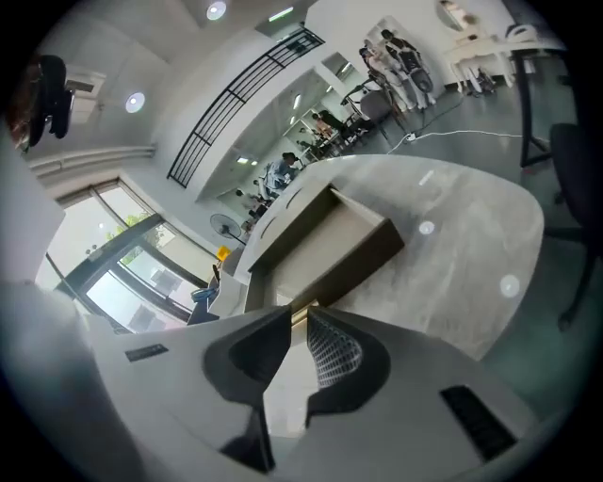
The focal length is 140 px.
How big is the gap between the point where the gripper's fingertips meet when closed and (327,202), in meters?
0.20

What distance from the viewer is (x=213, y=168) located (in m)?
3.27

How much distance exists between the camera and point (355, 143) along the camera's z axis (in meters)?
2.93

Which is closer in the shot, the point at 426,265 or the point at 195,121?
the point at 426,265

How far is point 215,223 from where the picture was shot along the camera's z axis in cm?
286.5

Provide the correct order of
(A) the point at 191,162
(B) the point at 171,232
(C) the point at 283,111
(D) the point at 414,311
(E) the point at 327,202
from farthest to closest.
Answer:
(C) the point at 283,111 → (A) the point at 191,162 → (B) the point at 171,232 → (E) the point at 327,202 → (D) the point at 414,311

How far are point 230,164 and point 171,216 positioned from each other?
2521 mm

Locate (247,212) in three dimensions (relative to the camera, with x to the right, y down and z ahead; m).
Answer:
(-2.383, -1.089, 5.848)

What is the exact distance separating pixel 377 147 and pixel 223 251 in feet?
12.28

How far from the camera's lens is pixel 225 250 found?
3.09 metres

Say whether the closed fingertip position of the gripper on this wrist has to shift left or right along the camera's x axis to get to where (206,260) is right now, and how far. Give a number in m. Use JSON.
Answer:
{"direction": "left", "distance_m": 2.288}

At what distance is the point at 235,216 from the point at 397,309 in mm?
5454

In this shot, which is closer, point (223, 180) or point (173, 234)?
point (173, 234)

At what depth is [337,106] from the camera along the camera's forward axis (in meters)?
5.14

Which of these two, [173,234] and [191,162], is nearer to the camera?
[173,234]

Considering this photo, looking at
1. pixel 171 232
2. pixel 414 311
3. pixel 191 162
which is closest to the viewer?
pixel 414 311

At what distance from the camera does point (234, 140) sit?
3.05 meters

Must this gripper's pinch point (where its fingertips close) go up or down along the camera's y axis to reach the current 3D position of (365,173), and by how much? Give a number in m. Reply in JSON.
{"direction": "up", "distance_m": 0.188}

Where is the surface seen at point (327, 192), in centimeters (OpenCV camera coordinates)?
(4.4, -8.0, 24.3)

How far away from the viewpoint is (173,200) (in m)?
2.92

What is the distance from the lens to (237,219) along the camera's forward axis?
483.1 cm

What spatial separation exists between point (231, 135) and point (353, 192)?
420.2cm

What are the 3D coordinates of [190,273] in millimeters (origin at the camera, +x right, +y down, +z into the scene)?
(-2214, 713, 2350)

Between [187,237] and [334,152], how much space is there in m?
4.51

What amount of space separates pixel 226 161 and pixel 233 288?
4.56m

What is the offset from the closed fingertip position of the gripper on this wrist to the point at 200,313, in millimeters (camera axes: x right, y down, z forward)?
(-409, 258, 357)

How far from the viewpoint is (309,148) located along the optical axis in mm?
2996
